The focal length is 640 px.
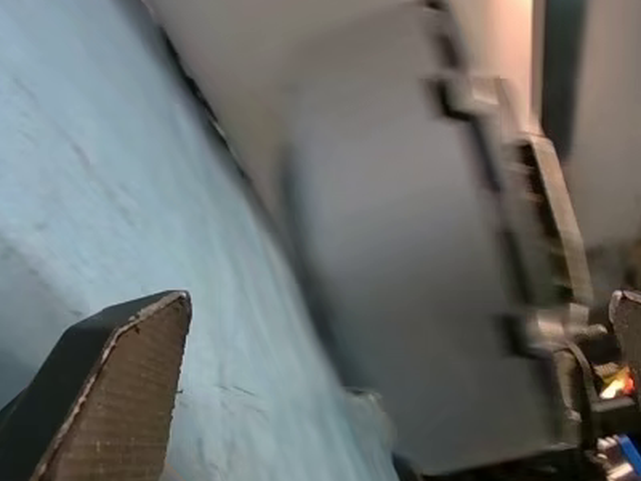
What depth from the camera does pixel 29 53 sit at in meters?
0.239

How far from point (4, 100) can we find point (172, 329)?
138 mm

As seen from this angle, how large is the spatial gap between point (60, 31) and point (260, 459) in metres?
0.212

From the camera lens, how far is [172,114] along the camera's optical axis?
1.446 feet

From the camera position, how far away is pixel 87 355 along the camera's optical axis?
0.073 metres

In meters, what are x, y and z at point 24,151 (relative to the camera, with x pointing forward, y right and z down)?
(0.198, -0.091, -0.027)

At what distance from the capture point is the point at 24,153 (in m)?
0.198

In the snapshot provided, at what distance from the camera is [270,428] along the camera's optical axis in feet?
1.050

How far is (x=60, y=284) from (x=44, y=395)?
0.397ft

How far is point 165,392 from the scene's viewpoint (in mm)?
96

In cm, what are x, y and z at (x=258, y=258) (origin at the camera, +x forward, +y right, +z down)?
(53.1, -5.1, 1.7)

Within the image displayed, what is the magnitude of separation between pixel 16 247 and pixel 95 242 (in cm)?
5.4

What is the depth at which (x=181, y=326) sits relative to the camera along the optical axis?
0.346ft

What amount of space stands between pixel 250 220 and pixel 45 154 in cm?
36.9

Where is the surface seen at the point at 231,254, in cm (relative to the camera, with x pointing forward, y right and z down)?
(42.6, -5.9, 1.0)

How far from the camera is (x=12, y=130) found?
0.197 metres

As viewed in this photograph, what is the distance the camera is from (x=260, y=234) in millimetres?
596

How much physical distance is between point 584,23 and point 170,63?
46.2 cm
